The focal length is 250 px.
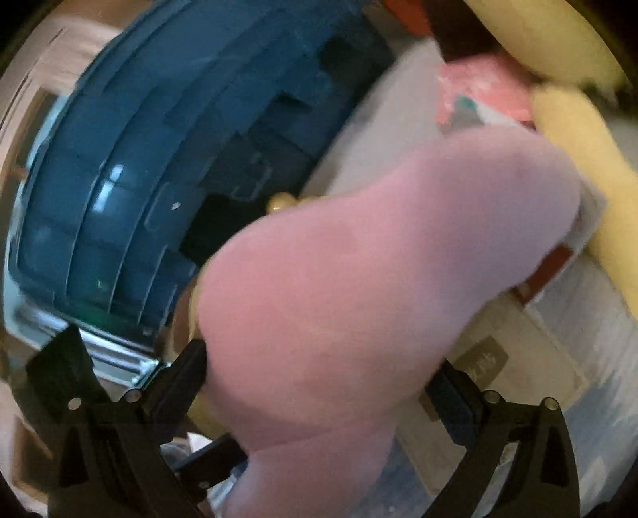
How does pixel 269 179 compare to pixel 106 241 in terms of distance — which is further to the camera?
pixel 269 179

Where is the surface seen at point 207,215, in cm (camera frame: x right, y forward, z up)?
(-9.3, 19.5, 5.0)

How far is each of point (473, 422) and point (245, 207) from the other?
22.4cm

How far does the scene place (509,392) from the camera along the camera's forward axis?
0.251ft

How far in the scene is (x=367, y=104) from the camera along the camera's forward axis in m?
0.277

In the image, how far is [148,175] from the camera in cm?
15.3

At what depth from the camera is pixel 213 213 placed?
7.77 inches

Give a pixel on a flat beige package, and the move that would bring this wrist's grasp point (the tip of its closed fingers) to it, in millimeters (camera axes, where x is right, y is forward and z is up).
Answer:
(499, 359), offset (86, -42, -5)

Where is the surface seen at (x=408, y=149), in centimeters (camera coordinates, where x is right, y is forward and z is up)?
(8.7, 19.6, 11.4)

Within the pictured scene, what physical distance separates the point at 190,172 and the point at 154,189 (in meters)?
0.034

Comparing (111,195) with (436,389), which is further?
(111,195)

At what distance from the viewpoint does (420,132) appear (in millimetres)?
191

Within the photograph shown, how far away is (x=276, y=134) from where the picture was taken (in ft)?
0.660

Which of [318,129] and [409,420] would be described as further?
[318,129]

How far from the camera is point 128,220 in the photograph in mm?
157

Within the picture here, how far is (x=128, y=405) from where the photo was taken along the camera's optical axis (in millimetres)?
55

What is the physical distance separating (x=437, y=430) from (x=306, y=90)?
293 millimetres

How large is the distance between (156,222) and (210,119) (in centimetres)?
9.7

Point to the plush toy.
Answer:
[359, 259]
